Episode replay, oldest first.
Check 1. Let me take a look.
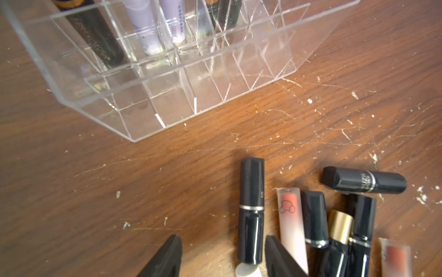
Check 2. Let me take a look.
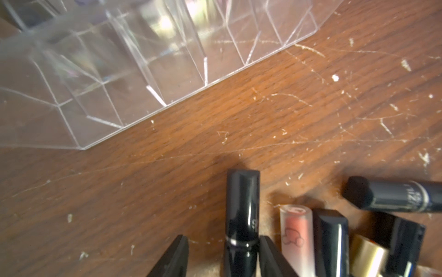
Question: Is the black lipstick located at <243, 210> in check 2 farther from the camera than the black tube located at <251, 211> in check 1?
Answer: no

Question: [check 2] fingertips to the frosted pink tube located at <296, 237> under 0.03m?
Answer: no

